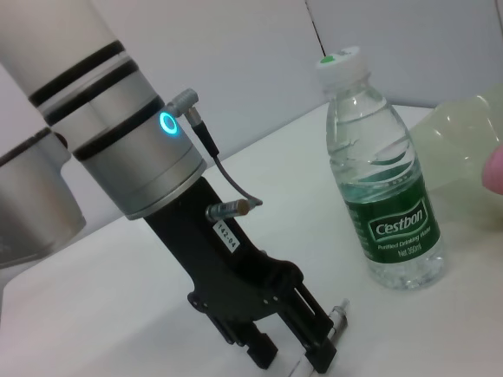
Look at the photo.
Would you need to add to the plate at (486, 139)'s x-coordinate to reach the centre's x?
No
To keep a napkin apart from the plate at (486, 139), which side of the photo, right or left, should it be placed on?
Left
